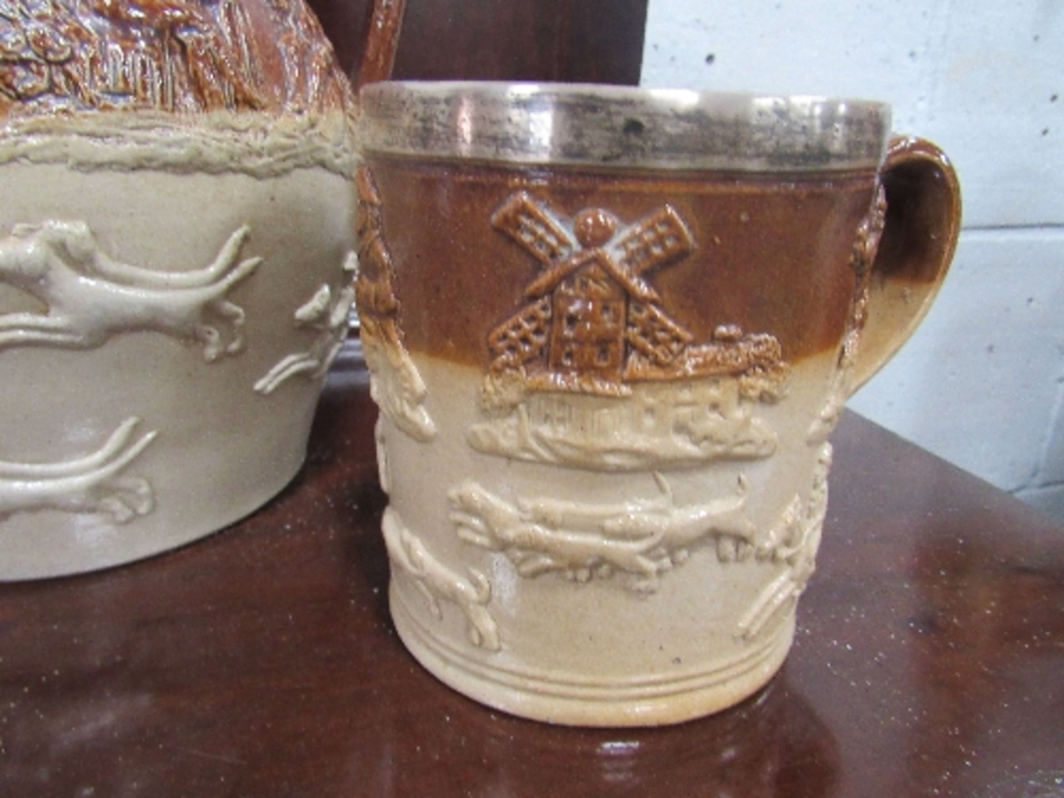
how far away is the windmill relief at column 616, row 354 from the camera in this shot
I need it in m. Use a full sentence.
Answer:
The estimated depth of the windmill relief at column 616, row 354 from the camera is 0.257 metres.
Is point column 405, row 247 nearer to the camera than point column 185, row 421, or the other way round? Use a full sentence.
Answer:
Measured from the camera, the closer of point column 185, row 421 and point column 405, row 247 is point column 405, row 247.
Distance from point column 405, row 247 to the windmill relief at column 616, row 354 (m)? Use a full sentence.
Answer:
A string stretched from the windmill relief at column 616, row 354 to point column 405, row 247 would measure 0.044 metres.
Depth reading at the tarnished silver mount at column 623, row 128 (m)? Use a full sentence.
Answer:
The distance from the camera to the tarnished silver mount at column 623, row 128 is 0.244 metres.
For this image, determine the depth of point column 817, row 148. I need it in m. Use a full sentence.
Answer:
The distance between the camera and point column 817, row 148 comes out to 0.253 metres.
